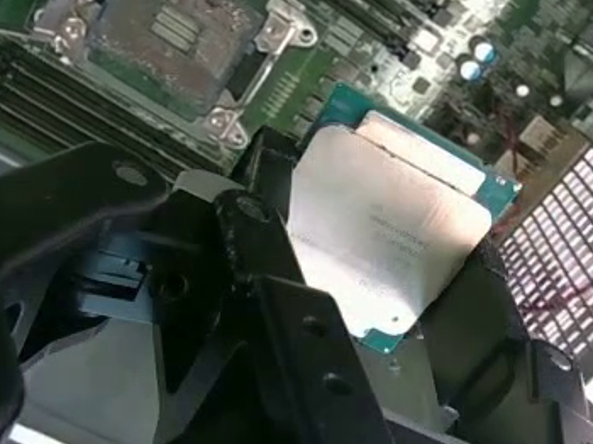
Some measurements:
Query: Can you tell me which is farther away, point x=566, y=253 or point x=283, y=422?
Result: point x=566, y=253
Query: Which one is closer up, point x=556, y=412 or point x=561, y=182?
Result: point x=556, y=412
Query: What's the camera's distance to point x=543, y=58? (in cm) Just the number.
Result: 29.1
Query: Given point x=182, y=114 and point x=399, y=226, return the one farther from the camera.
Result: point x=182, y=114
Query: Kindly provide the distance between point x=543, y=58 and point x=566, y=253. (in cm) Just the number.
Result: 9.7
Query: Can you measure point x=283, y=422 to point x=182, y=114? (in cm) Just the number.
Result: 24.7
